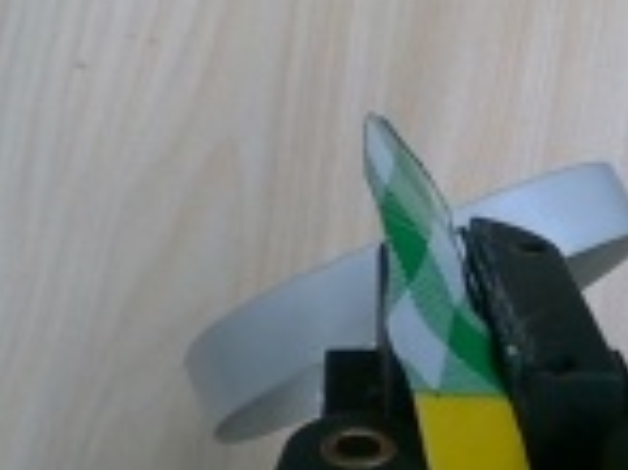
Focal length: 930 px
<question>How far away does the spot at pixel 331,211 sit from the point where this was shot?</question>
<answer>roughly 305 millimetres</answer>
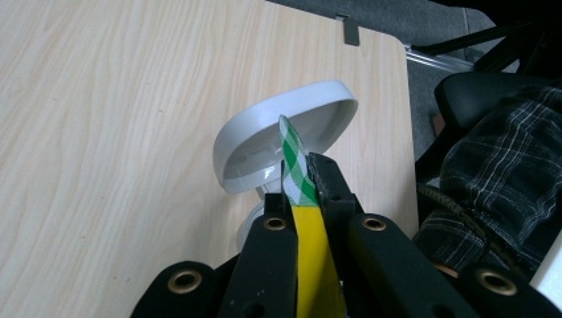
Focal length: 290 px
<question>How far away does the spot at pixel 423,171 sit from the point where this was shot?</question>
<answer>roughly 548 millimetres</answer>
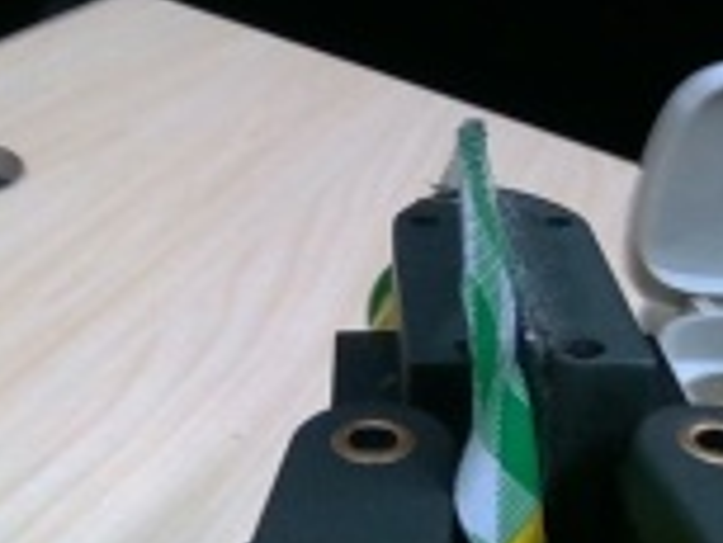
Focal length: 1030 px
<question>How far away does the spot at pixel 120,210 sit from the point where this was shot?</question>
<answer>roughly 489 millimetres</answer>
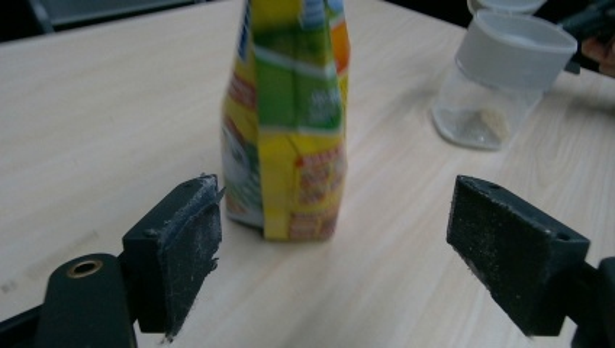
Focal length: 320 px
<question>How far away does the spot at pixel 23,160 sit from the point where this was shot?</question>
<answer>roughly 236 millimetres</answer>
